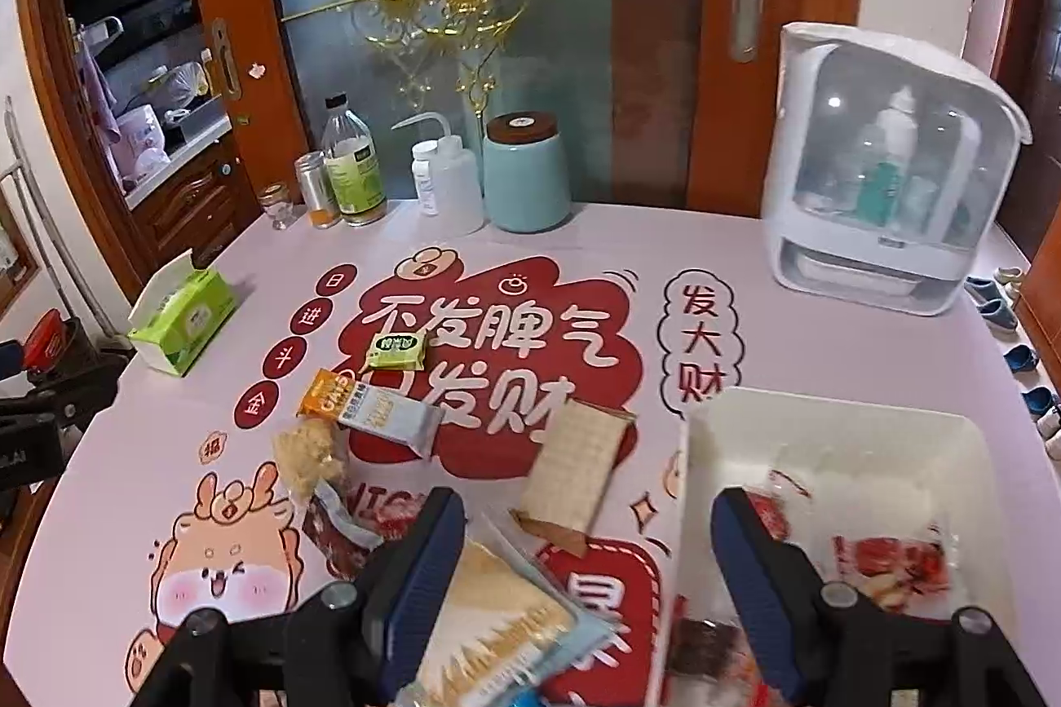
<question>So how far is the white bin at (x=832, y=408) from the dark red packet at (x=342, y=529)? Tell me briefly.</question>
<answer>About 35.5 cm.</answer>
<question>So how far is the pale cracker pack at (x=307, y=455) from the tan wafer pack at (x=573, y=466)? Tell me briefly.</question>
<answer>About 21.7 cm.</answer>
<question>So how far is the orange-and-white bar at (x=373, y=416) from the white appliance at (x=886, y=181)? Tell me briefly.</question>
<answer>About 53.2 cm.</answer>
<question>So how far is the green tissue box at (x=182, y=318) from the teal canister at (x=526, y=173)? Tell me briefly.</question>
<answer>About 44.5 cm.</answer>
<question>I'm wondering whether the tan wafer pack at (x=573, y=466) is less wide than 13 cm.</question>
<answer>Yes.</answer>
